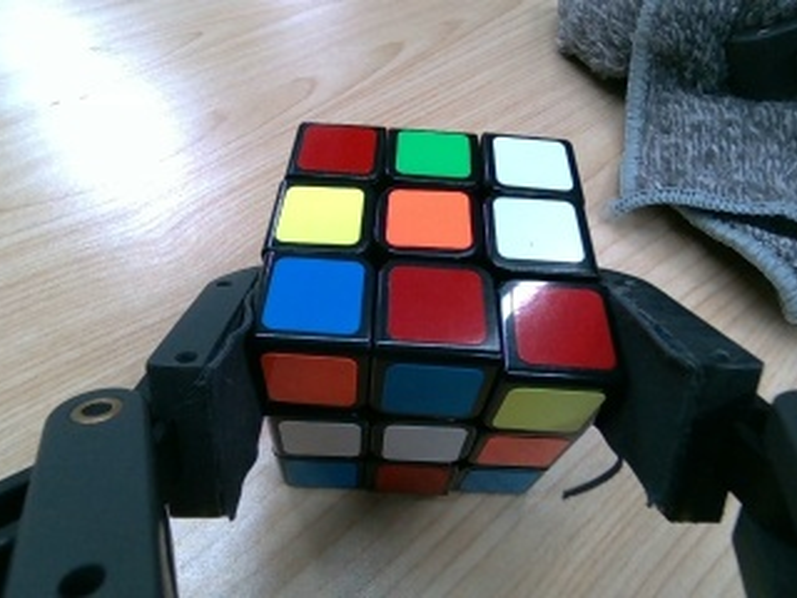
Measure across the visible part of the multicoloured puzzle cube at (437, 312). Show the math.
True span ≈ 5.2 cm
Endpoints: (260, 301), (608, 323)
Span in pixels = √((608 − 260)² + (323 − 301)²) = 349 px
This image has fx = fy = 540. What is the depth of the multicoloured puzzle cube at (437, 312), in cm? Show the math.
Distance = focal length × true span / span in pixels = 540 × 5.2 / 349 = 8.0 cm
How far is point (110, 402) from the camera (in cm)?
6.9
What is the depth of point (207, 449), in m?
0.070
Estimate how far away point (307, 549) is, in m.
0.115
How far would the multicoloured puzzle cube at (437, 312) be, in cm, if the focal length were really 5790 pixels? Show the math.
Distance = focal length × true span / span in pixels = 5790 × 5.2 / 349 = 86.3 cm
